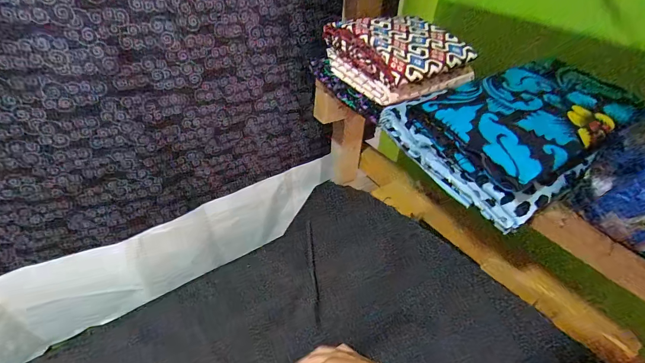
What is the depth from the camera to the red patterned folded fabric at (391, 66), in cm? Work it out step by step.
Opposite edges: (331, 69), (475, 50)
True size across the line of sight ≈ 21.8 cm
Size in pixels = √((475 − 331)² + (69 − 50)²) = 145 px
Focal length ≈ 330 px
Depth = focal length × true size ÷ size in pixels = 330 × 21.8 ÷ 145 = 49.6 cm
